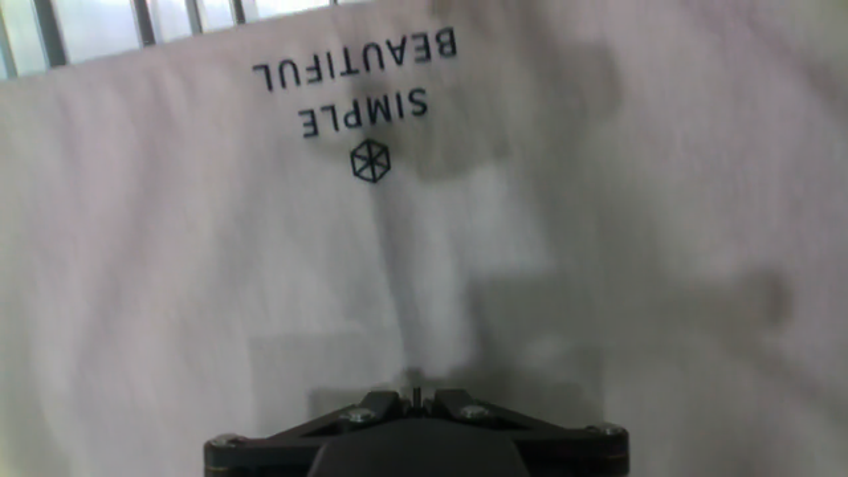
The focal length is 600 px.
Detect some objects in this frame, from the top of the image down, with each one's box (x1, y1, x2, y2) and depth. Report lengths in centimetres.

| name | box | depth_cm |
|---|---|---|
| white printed cloth | [0, 0, 848, 477] | 25.8 |
| metal railing | [0, 0, 339, 80] | 24.6 |

